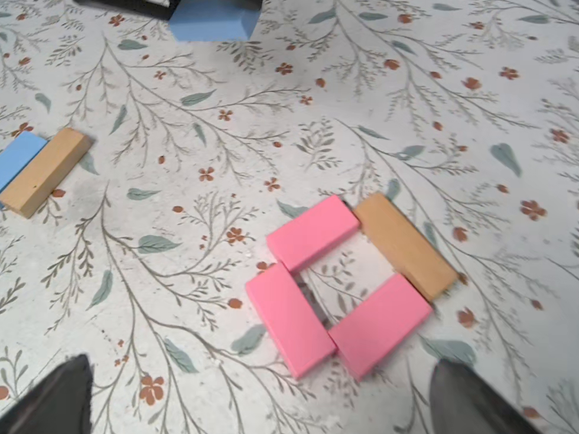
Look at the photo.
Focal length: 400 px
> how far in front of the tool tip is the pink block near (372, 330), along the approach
Close to 10.8 cm.
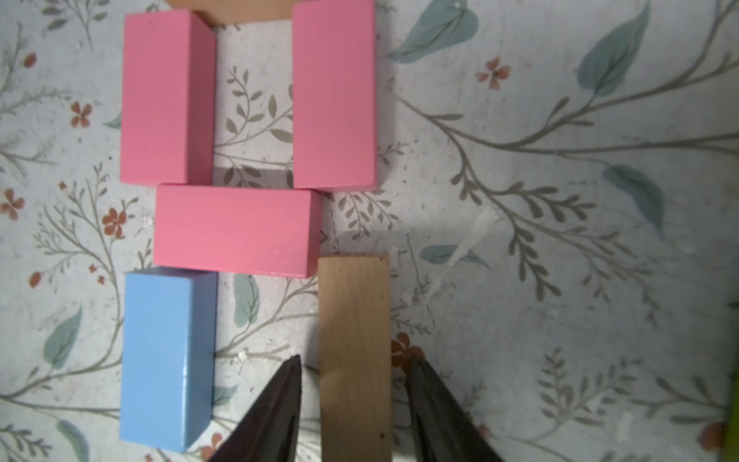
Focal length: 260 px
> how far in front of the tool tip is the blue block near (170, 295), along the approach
Close to 1.2 cm.
